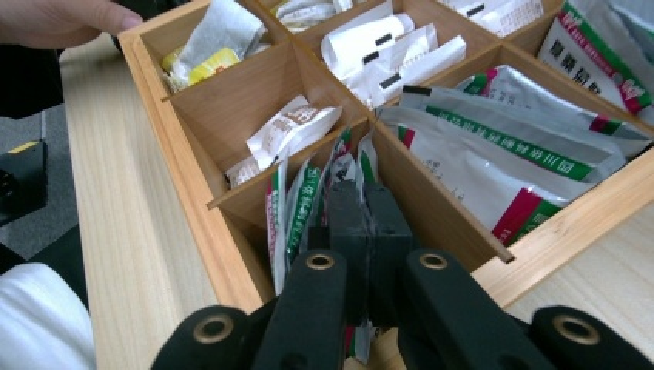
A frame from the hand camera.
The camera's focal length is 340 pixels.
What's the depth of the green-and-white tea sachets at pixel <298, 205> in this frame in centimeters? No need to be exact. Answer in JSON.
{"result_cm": 10}

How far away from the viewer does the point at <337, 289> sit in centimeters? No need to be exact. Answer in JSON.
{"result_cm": 6}

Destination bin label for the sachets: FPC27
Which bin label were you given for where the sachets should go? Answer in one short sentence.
The sachets should go to the bin labelled FPC27.

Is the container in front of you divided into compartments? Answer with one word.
Yes

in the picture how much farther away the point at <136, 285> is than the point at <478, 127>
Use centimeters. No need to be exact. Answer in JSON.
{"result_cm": 7}

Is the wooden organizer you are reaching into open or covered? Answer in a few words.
Open at the top

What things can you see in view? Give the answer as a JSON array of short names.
["wooden divided box", "silver packets with green and red bands", "small white packets", "yellow packet", "black gripper", "pale wooden tabletop", "part of a person's hand"]

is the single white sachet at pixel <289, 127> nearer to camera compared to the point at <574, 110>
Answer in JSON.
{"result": false}

